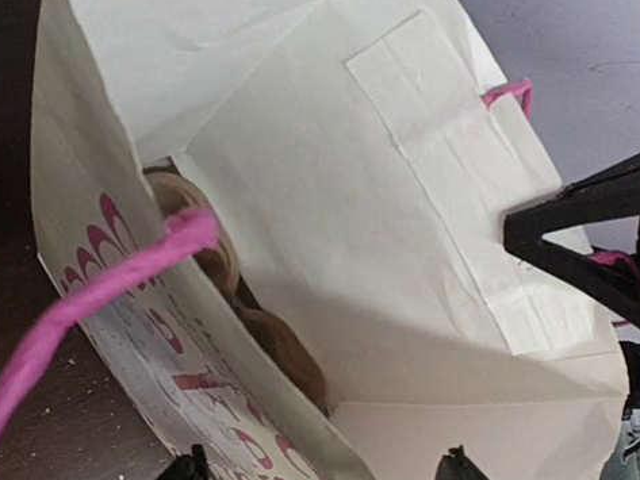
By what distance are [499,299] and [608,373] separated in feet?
0.222

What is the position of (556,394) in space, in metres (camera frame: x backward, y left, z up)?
(-0.191, -0.115, -0.074)

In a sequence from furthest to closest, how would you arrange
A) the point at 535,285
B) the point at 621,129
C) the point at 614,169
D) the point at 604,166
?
the point at 604,166 → the point at 621,129 → the point at 535,285 → the point at 614,169

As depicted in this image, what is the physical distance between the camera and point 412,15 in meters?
0.149

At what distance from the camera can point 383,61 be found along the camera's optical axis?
164mm

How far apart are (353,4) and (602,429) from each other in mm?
212

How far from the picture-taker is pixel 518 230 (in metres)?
0.163

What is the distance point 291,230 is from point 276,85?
0.081m

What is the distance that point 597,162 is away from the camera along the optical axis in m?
0.572

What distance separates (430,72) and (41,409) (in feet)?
1.025

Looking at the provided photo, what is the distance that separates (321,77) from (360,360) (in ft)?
0.526

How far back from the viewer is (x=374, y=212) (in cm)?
20.4

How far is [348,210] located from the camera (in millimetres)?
213

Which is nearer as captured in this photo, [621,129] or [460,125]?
[460,125]

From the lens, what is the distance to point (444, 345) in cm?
21.5

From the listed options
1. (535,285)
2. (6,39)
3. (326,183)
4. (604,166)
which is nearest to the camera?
(535,285)

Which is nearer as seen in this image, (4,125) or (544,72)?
(4,125)

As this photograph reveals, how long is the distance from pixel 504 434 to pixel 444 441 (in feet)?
0.098

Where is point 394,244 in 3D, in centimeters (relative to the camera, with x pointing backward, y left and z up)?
(-20.5, -3.4, -0.2)

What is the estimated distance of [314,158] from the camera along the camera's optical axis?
0.691ft

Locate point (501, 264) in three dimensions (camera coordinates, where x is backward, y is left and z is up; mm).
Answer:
(-179, -76, -10)

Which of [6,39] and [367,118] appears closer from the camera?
[367,118]

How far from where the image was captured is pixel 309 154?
0.692 feet
